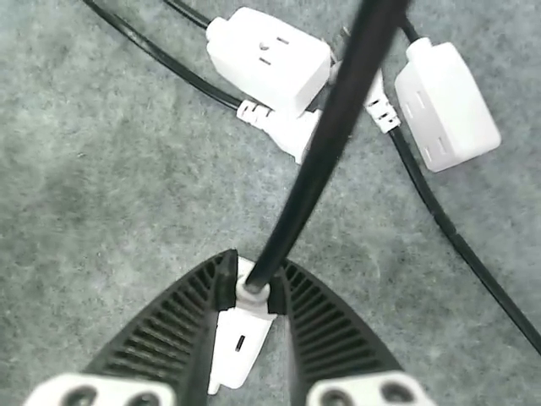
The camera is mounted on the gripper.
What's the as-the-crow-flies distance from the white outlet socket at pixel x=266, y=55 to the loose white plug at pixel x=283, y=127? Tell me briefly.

Straight line: 31 mm.

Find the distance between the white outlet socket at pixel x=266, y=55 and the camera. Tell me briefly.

Approximately 162 mm.

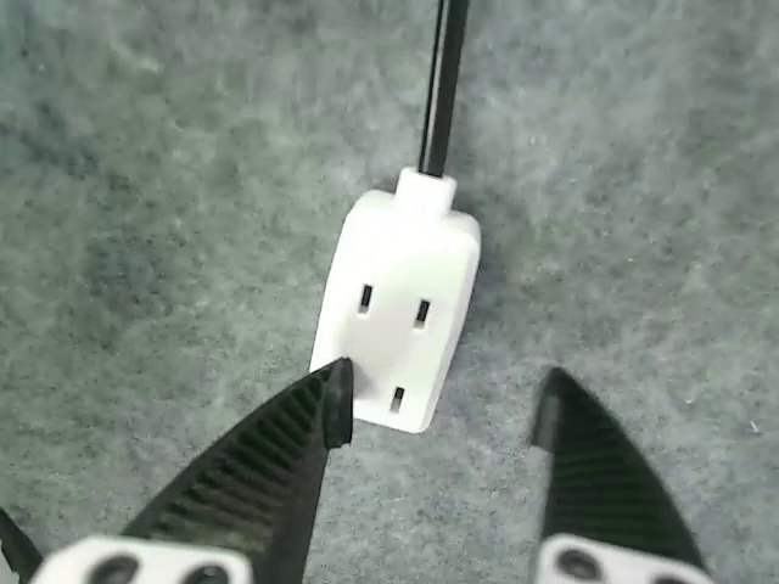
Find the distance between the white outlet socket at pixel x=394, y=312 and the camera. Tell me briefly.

Approximately 120 mm.

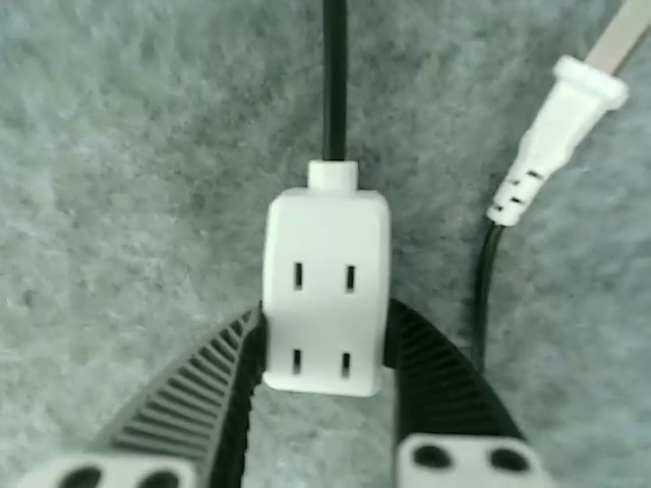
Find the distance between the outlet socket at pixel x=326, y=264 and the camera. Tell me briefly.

Approximately 109 mm.

